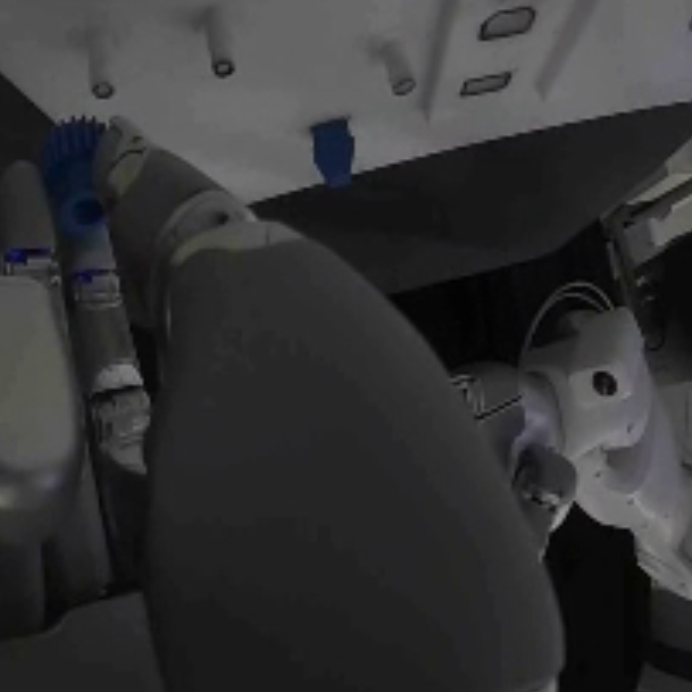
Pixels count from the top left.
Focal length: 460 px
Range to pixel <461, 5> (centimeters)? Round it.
approx. 15 cm

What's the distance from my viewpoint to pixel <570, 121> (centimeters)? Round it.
approx. 28 cm

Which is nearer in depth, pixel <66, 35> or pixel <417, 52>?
pixel <66, 35>

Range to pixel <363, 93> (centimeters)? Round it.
approx. 20 cm

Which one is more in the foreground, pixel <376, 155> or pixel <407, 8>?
pixel <407, 8>

